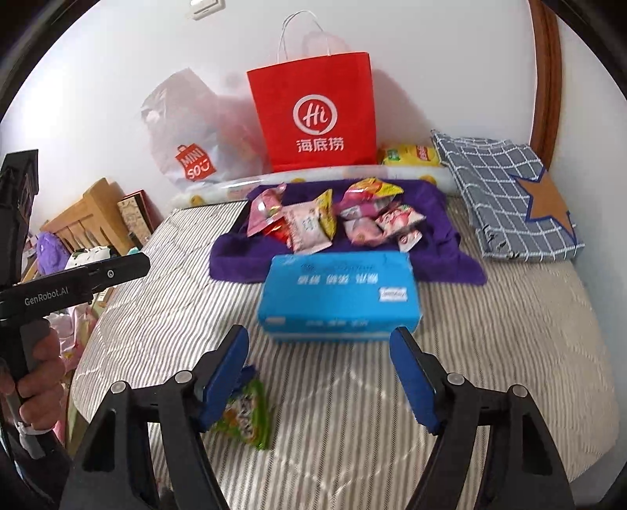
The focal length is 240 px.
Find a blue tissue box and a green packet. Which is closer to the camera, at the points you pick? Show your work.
Blue tissue box: pixel (339, 298), depth ≈ 22.2 cm
Green packet: pixel (247, 416), depth ≈ 18.1 cm
Compare the depths: 18.1 < 22.2
Closer to the camera: green packet
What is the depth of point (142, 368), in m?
0.25
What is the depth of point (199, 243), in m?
0.42
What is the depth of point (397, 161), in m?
0.45
